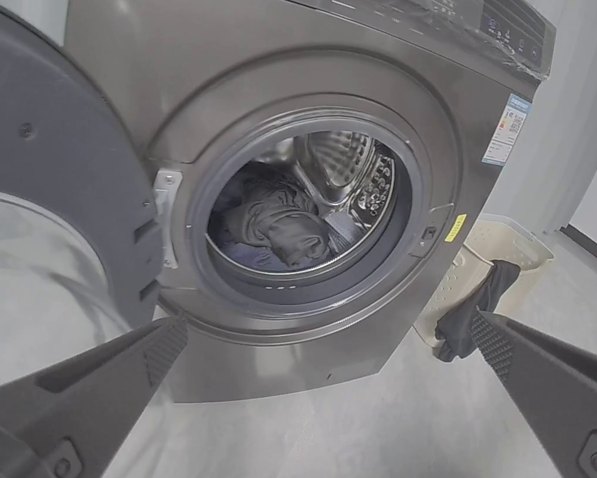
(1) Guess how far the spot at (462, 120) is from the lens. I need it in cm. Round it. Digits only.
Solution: 34
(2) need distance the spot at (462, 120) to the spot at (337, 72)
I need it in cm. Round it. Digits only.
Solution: 19
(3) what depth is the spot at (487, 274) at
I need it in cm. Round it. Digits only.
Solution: 68
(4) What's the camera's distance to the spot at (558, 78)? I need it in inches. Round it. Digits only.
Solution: 36
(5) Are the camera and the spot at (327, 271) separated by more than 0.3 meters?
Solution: yep
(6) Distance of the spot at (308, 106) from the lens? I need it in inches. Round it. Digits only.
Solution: 11
